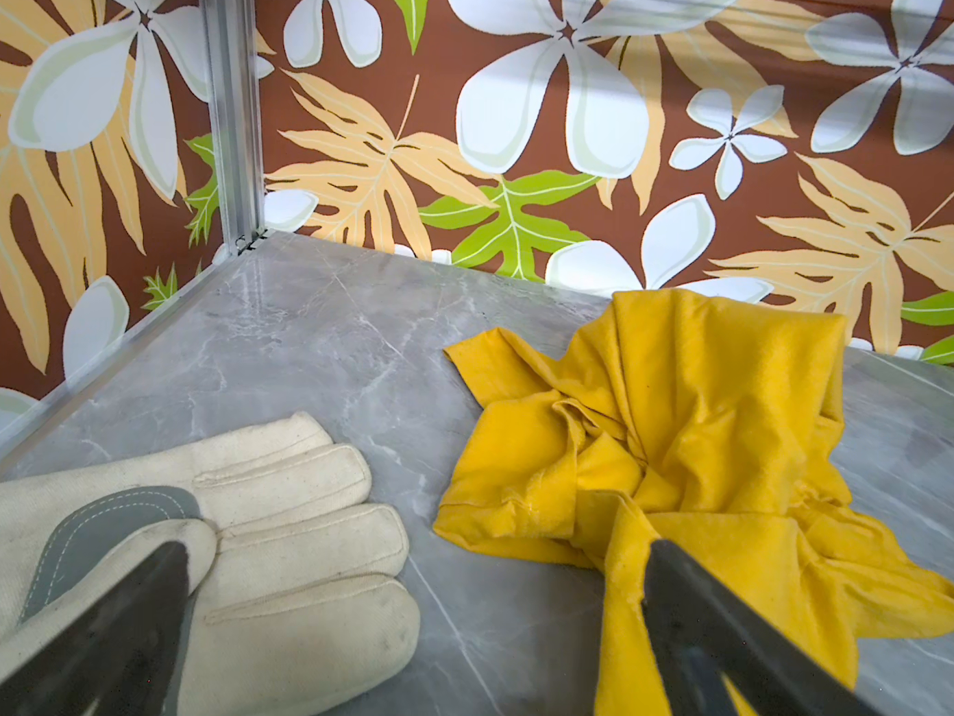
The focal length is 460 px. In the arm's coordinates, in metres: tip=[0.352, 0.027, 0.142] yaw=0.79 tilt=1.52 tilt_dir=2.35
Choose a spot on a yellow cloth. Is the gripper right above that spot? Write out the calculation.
Yellow cloth: at (676, 431)
Spot straight below the gripper: below the picture
Error right in the picture ≈ 0.147 m
Error up in the picture ≈ 0.120 m
Picture right, in the arm's axes = (cos(yaw), sin(yaw)) = (cos(0.79), sin(0.79)) = (0.704, 0.710)
Picture up, in the arm's axes = (-sin(yaw), cos(yaw)) = (-0.710, 0.704)
Move = error right × picture right + error up × picture up = 0.147 × (0.704, 0.710) + 0.120 × (-0.710, 0.704) = (0.018, 0.189) m
Target = tip + move = (0.352, 0.027) + (0.018, 0.189) = (0.370, 0.216) m
Distance to move = √(0.018² + 0.189²) = 0.190 m
Lined up (within 0.02 m)? 0.190 ≥ 0.02, so no
